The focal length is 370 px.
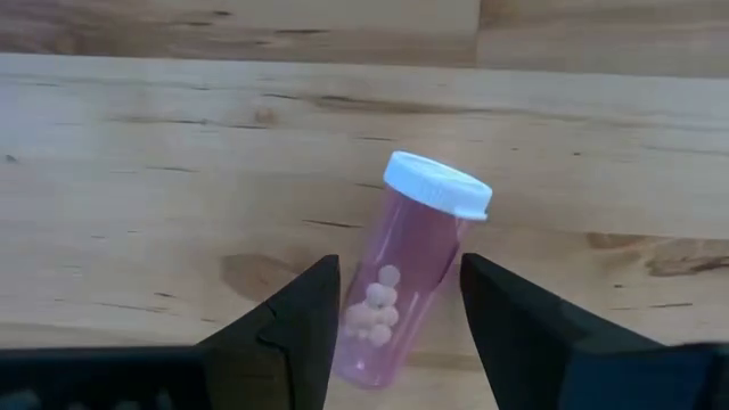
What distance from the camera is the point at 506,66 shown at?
100 mm

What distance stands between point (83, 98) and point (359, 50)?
0.273ft

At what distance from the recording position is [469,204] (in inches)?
3.60

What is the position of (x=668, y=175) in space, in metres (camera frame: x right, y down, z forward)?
(0.084, -0.008, 0.104)

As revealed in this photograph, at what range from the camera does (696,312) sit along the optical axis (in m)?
0.114

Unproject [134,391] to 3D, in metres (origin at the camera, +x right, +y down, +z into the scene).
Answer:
(-0.023, 0.018, 0.036)

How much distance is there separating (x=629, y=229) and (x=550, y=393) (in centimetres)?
6.9

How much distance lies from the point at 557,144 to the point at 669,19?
1.59 inches

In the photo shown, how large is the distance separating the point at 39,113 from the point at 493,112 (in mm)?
135

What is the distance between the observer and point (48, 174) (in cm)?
11.5

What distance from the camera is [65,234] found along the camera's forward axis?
120mm

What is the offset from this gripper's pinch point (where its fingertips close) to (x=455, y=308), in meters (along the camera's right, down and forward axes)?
(0.016, 0.014, 0.009)

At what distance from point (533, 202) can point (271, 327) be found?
0.082 m

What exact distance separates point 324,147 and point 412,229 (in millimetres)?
35

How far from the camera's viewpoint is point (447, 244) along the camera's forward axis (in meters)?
0.108

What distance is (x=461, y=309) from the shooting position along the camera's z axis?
118 mm

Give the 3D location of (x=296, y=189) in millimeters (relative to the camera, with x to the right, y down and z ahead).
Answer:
(-23, -5, 112)

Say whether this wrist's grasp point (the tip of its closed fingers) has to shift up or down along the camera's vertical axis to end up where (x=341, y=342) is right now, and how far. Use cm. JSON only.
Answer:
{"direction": "down", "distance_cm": 2.5}

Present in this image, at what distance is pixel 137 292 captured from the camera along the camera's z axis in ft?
0.405

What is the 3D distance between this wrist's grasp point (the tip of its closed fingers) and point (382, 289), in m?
0.010

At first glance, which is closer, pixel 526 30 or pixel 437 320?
pixel 526 30

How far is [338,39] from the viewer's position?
0.330 feet

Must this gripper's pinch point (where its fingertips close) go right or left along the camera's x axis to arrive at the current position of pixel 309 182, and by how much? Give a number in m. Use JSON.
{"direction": "left", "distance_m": 0.029}
